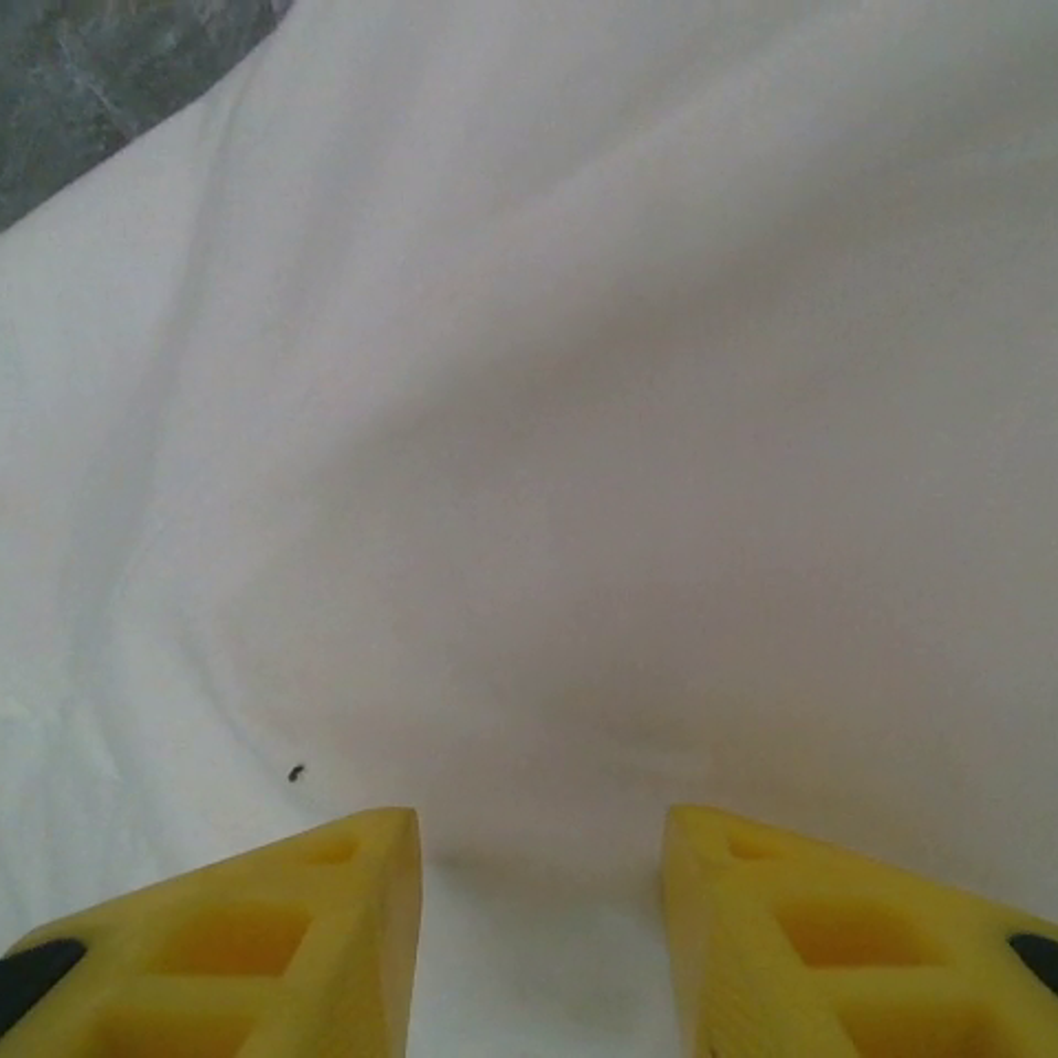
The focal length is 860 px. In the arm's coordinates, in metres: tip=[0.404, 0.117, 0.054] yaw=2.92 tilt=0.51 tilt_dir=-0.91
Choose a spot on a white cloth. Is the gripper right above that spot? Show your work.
White cloth: at (552, 419)
Where the gripper would land: (636, 734)
Gap right in the image ≈ -0.012 m
Gap up in the image ≈ 0.045 m
Image right, in the arm's axes = (cos(yaw), sin(yaw)) = (cos(2.92), sin(2.92)) = (-0.976, 0.220)
Image up, in the arm's axes = (-sin(yaw), cos(yaw)) = (-0.220, -0.976)
Move = gap right × image right + gap up × image up = -0.012 × (-0.976, 0.220) + 0.045 × (-0.220, -0.976) = (0.002, -0.047) m
New position = tip + move = (0.404, 0.117) + (0.002, -0.047) = (0.406, 0.070) m
Length of the move = √(0.002² + (-0.047)²) = 0.047 m
Lined up (within 0.02 m)? 0.047 ≥ 0.02, so no
